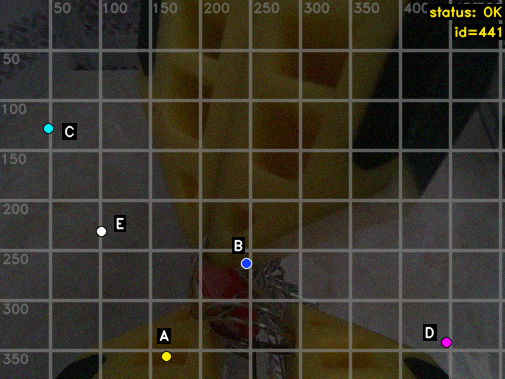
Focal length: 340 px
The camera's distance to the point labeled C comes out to 53.2 cm.
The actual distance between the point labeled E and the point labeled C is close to 27.3 cm.
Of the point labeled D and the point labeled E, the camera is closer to the point labeled D.
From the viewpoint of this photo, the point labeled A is 7.3 cm away.
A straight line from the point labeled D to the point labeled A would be 24.4 cm long.
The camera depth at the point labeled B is 6.3 cm.
